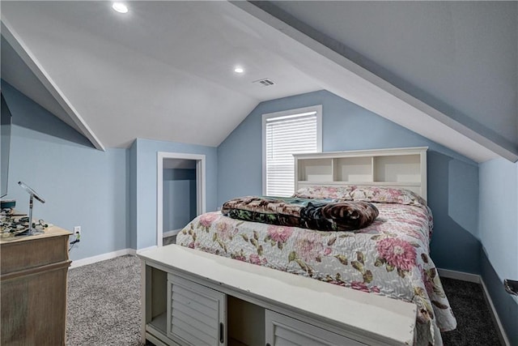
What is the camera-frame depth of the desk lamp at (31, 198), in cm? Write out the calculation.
Edge pixels: (22, 181), (32, 234)
Real size across the line of sight ~ 31.0 cm
Size in the image = sqrt((32 - 22)**2 + (234 - 181)**2) = 54 px
Focal length ~ 250 px
Depth = focal length * real size / size in the image = 250 * 31.0 / 54 = 143.5 cm
